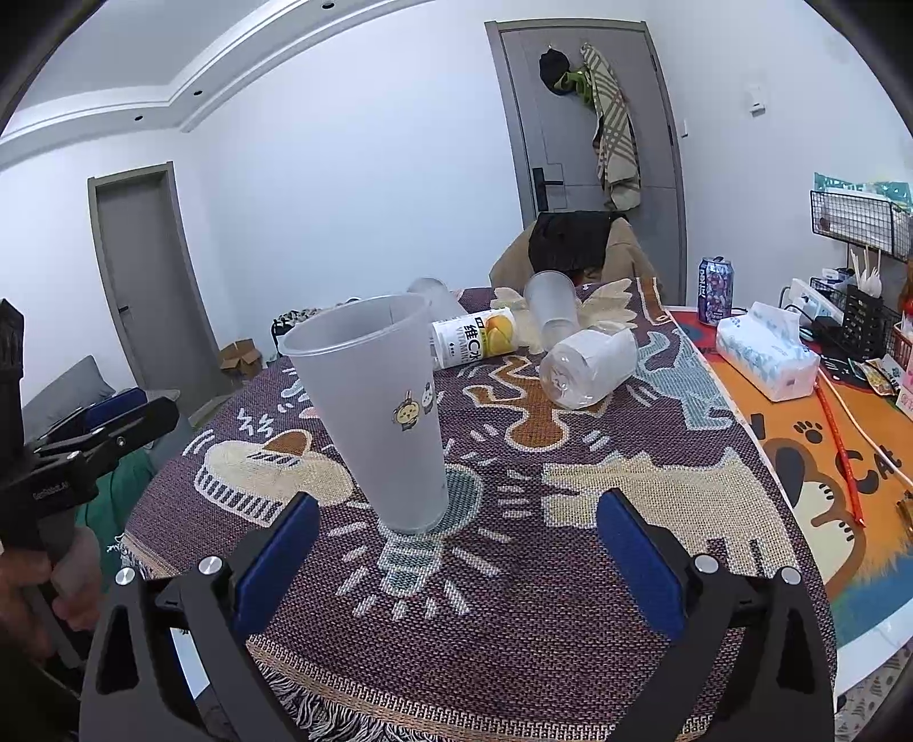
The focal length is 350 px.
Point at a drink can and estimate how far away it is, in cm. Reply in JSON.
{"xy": [714, 274], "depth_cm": 42.7}
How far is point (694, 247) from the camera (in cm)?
138.5
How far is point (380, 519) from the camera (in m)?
0.242
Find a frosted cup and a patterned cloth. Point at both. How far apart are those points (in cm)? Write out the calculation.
Frosted cup: pixel (359, 357), depth ~ 15.5 cm
Patterned cloth: pixel (499, 624), depth ~ 16.5 cm
Gap in the image plane ~ 16.2 cm
Depth gap = 16.5 - 15.5 = 1.0 cm
Distance = sqrt(gap in the image plane**2 + depth gap**2) = sqrt(16.2**2 + 1.0**2) = 16.2 cm
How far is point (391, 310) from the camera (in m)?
0.217
